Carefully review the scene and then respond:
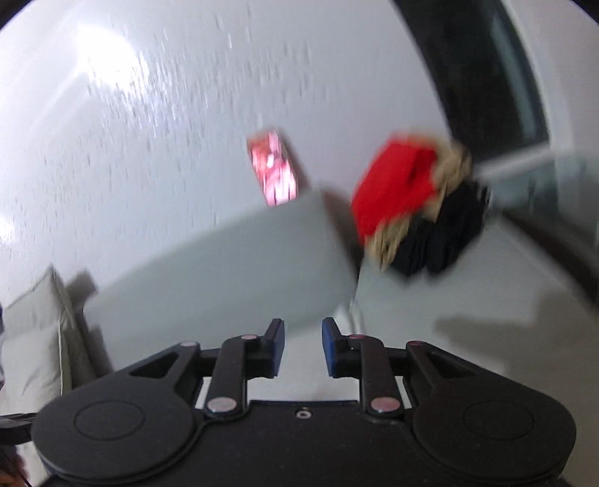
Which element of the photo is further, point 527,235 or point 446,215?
point 527,235

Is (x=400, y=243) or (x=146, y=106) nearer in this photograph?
(x=400, y=243)

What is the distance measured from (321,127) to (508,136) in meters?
0.661

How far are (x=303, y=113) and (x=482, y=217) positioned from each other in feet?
1.469

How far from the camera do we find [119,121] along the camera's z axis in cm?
58.0

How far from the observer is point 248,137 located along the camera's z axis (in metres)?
0.612

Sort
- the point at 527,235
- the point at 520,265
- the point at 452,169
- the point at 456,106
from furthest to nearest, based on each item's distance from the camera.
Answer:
the point at 456,106 → the point at 527,235 → the point at 452,169 → the point at 520,265

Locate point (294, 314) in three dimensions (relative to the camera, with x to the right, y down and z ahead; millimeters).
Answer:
(-23, 113, 579)

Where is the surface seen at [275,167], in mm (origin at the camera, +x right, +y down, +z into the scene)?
(-69, -216, 624)

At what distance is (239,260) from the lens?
59.5 centimetres

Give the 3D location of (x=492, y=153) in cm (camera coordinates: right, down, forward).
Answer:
(60.3, -34.4, 70.2)

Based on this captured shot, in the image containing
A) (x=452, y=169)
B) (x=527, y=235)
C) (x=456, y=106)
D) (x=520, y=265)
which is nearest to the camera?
(x=520, y=265)

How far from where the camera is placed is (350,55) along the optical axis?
0.520 metres

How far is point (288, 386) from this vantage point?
17.38 inches

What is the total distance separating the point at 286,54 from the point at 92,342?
104.9 centimetres

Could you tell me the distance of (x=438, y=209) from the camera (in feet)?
1.280

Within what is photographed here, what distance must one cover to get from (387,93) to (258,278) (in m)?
0.527

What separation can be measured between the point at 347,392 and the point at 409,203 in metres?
0.308

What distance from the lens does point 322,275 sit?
1.863 ft

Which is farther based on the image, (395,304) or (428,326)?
(395,304)

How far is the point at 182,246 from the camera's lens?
0.657 m

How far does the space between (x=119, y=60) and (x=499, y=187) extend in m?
1.145

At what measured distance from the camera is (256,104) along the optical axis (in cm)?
57.7
